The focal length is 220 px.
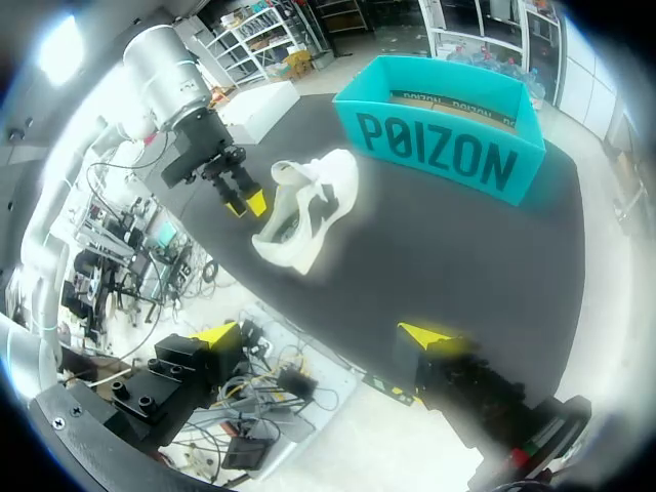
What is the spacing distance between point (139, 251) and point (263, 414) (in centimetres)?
187.1

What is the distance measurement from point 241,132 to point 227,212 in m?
0.319

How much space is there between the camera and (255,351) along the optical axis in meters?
1.061

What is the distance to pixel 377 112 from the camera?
329 millimetres

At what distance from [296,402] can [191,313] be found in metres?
1.238

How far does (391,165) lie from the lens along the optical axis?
439 mm

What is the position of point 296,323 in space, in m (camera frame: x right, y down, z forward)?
(-0.045, 0.140, 0.386)

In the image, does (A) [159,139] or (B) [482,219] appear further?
(A) [159,139]

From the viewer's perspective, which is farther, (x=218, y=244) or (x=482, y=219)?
(x=218, y=244)

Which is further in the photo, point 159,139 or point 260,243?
point 159,139

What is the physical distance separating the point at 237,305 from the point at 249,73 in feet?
17.309

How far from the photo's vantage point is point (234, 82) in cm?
378.3

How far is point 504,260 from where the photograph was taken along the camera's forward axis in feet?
0.906

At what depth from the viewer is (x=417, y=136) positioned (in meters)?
0.328

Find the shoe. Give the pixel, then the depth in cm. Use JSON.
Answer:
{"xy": [309, 210], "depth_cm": 36.7}

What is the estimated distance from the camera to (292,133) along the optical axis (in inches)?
24.75

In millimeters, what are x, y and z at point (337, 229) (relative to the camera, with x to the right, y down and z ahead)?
(34, -38, 429)

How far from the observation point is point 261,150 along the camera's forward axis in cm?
65.9

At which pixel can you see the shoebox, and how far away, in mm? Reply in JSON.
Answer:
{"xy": [451, 154], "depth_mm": 311}
